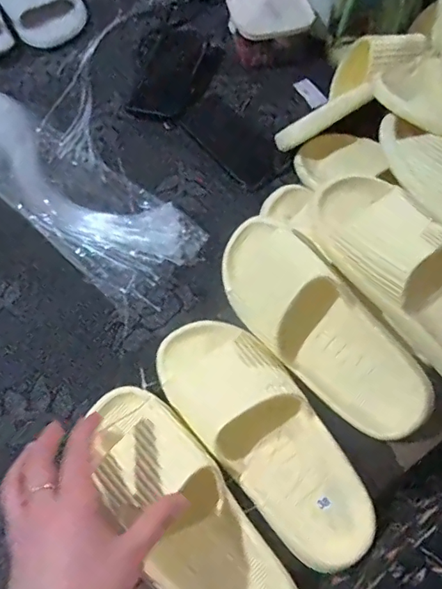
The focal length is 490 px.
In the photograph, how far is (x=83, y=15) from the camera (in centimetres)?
76.8

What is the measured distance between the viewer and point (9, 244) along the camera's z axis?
0.562 m

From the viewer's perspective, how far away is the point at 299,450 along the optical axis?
440 mm

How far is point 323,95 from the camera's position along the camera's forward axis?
0.682 metres

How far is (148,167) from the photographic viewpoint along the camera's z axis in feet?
2.072

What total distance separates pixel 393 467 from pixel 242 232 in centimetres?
27.2

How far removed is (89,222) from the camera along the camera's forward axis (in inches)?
22.52

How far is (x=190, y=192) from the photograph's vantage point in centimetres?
60.9

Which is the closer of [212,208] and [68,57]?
[212,208]

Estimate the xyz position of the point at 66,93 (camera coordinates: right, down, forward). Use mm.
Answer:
(-223, -291, 703)

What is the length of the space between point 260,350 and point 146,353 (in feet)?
0.403

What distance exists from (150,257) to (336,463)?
0.955 feet

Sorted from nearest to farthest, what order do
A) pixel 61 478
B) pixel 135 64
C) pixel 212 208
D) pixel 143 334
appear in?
pixel 61 478
pixel 143 334
pixel 212 208
pixel 135 64

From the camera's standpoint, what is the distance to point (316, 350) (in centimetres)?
46.8

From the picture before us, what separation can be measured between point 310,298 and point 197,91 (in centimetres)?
37.9

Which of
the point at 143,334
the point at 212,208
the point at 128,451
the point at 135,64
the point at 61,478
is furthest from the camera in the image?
the point at 135,64

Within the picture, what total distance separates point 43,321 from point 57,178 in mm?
193

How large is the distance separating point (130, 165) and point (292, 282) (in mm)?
288

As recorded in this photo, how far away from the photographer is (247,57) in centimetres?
69.0

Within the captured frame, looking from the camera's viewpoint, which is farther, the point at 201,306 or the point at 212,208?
the point at 212,208

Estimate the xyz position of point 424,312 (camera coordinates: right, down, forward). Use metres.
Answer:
(0.195, 0.017, 0.463)

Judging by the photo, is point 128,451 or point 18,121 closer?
point 128,451

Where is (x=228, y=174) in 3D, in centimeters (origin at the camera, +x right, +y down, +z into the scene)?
(1.0, -15.2, 61.5)
